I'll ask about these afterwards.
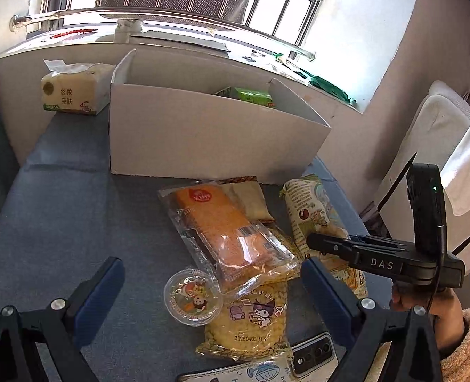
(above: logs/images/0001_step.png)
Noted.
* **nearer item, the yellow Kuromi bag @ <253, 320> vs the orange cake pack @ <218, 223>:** yellow Kuromi bag
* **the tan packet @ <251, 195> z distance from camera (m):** 0.272
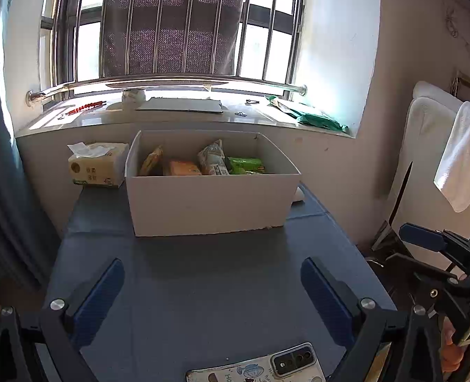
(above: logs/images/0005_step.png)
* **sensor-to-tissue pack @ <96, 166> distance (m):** 0.394
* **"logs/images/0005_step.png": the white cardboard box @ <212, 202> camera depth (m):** 0.329
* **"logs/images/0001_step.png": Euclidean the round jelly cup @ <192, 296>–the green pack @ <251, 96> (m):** 0.284
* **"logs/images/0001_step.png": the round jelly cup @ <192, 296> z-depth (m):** 0.148
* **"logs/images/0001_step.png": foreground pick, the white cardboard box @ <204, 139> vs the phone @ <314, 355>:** phone
